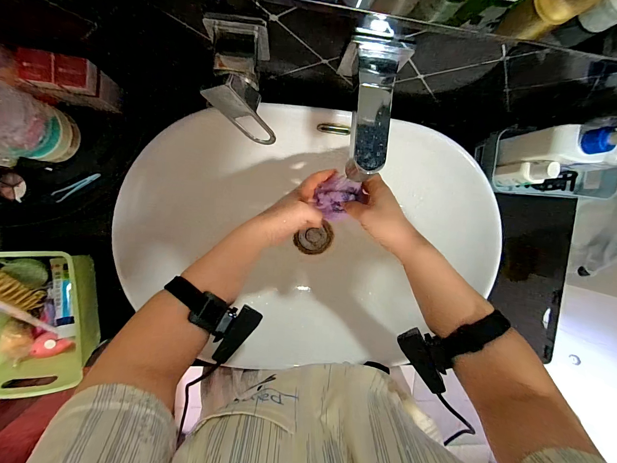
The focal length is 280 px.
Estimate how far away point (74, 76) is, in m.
0.342
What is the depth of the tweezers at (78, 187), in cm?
41.2
